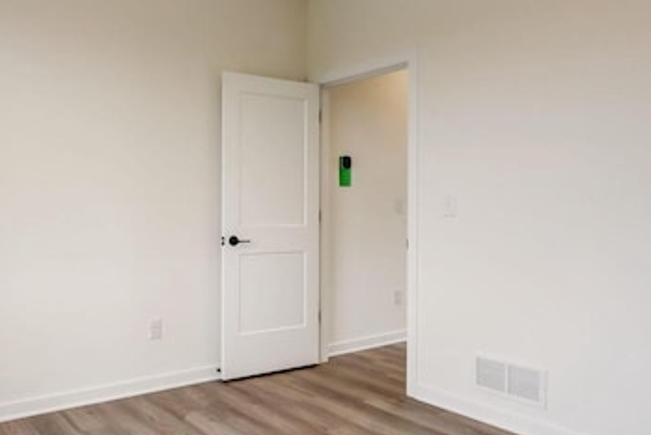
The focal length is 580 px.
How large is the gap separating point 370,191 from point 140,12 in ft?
7.42

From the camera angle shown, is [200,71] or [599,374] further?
[200,71]

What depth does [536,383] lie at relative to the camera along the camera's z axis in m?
3.11

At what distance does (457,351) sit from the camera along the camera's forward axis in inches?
136

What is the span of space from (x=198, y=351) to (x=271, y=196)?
1.15 m

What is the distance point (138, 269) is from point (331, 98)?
198 centimetres

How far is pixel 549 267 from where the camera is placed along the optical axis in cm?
306

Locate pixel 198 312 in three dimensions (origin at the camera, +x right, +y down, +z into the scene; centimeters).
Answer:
(-85, 63, 374)

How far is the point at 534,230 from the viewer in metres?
3.11

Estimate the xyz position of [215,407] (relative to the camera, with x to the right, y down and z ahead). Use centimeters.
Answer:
(-64, 109, 327)

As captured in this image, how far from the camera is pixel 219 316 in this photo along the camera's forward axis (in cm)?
384

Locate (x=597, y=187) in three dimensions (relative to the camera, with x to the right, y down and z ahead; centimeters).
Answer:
(122, -14, 288)

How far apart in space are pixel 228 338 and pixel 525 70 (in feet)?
7.72

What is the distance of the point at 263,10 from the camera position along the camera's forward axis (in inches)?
161

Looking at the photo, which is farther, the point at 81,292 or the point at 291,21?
the point at 291,21

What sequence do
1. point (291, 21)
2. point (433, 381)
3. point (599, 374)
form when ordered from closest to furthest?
point (599, 374)
point (433, 381)
point (291, 21)

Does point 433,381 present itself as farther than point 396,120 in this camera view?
No

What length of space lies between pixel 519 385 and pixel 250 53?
105 inches

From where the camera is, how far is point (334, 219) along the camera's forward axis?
4497mm

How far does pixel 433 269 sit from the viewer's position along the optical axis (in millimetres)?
3548

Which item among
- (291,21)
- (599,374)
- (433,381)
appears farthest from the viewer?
(291,21)

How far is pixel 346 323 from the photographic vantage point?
4.60 meters

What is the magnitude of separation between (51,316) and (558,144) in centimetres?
281
